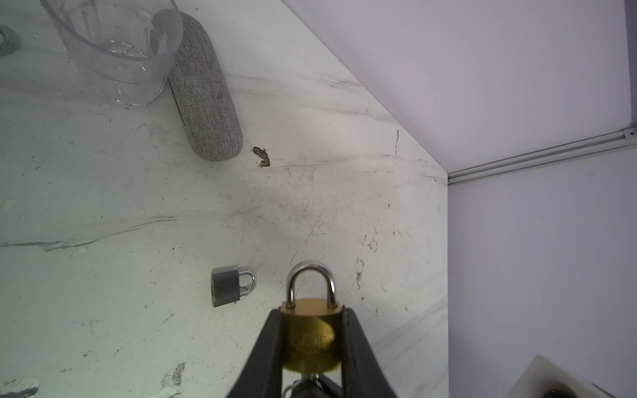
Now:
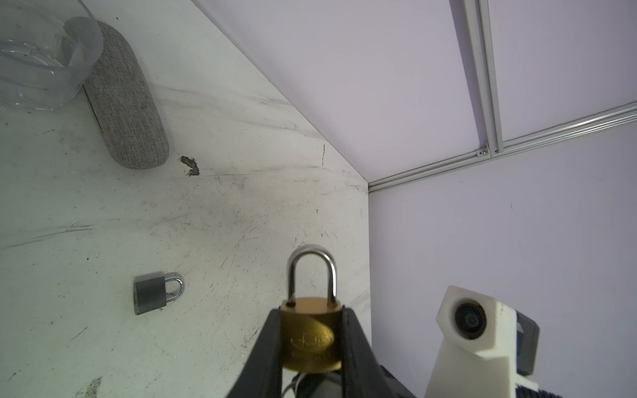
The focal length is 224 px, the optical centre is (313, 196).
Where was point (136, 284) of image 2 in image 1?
[214, 275]
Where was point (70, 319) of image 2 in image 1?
[160, 305]
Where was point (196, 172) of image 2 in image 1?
[267, 163]
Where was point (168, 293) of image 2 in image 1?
[241, 286]
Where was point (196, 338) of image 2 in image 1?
hidden
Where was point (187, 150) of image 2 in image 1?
[259, 140]
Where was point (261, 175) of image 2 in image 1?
[331, 166]
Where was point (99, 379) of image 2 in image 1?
[182, 364]
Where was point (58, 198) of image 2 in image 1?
[149, 190]
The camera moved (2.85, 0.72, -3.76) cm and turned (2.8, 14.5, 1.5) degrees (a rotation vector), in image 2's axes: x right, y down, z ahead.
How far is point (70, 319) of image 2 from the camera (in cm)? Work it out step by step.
Same point in image 1: (160, 305)
Lens distortion: small, but non-square pixels can throw off triangulation
Depth by eye ≈ 21.0 cm
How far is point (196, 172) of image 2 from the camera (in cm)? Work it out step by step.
Same point in image 1: (267, 163)
Lens distortion: small
With the camera's turn undone = (267, 163) rotated by (-2.8, -14.5, -1.5) degrees = (203, 174)
Shift in x = 203 - 196 = 7 px, too small to triangulate
Depth by eye ≈ 33.5 cm
